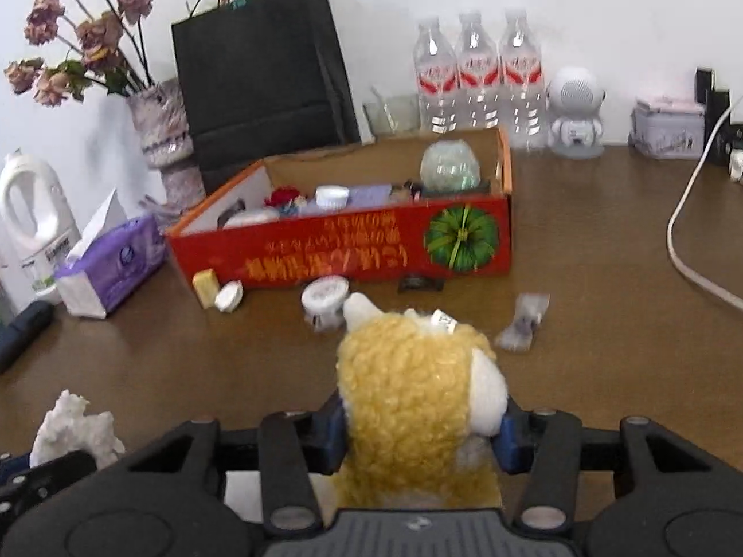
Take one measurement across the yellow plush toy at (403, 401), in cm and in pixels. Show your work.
Real size ≈ 4.3 cm
Opposite edges: (343, 400), (506, 405)
Size in pixels = √((506 − 343)² + (405 − 400)²) = 163 px
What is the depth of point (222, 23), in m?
0.49
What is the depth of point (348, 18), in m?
0.56
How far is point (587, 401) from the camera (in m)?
0.23
